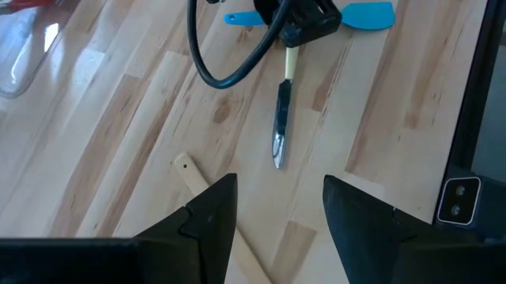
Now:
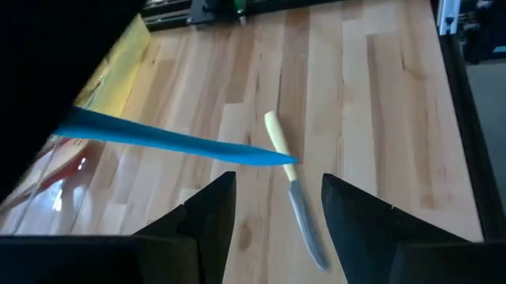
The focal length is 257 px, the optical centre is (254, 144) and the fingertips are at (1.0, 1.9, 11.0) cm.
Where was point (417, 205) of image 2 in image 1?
[401, 122]
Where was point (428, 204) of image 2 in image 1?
[411, 124]
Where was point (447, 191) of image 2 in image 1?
[434, 116]
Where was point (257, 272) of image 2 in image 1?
[226, 145]
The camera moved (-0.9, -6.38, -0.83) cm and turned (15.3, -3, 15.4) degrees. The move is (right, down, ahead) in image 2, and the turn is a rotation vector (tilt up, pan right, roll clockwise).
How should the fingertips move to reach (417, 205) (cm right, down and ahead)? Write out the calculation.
Match in image 1: (401, 122)
Lens distortion: small
Without the rotation = (401, 122) rotated by (-15.3, 3, -15.4) degrees = (416, 149)
Disparity in y = 149 - 205 = -56 px
Pixels from centre = 149 - 144 = 5 px
Depth = (focal length · move down - pixels from centre · move ahead) / disparity = (257 · (-6.38) - 5 · (-0.83)) / (-56) = (-1639.66 - (-4.15)) / (-56) = -1635.51 / (-56) = 29.2 cm
Right of the camera ≈ 18.7 cm
Down from the camera ≈ 7.1 cm
From the fingertips = (right, down, depth) - fingertips = (18.7, 7.1, 29.2) - (1.0, 1.9, 11.0) = (17.7, 5.2, 18.2) cm
Between the fingers? no
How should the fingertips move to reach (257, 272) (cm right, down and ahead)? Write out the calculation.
Match in image 1: (226, 145)
Lens distortion: small
Without the rotation = (226, 145) rotated by (-15.3, 3, -15.4) degrees = (249, 220)
Disparity in y = 220 - 272 = -52 px
Pixels from centre = 220 - 144 = 76 px
Depth = (focal length · move down - pixels from centre · move ahead) / disparity = (257 · (-6.38) - 76 · (-0.83)) / (-52) = (-1639.66 - (-63.08)) / (-52) = -1576.58 / (-52) = 30.3 cm
Right of the camera ≈ 0.3 cm
Down from the camera ≈ 15.2 cm
From the fingertips = (right, down, depth) - fingertips = (0.3, 15.2, 30.3) - (1.0, 1.9, 11.0) = (-0.7, 13.3, 19.3) cm
Between the fingers? no
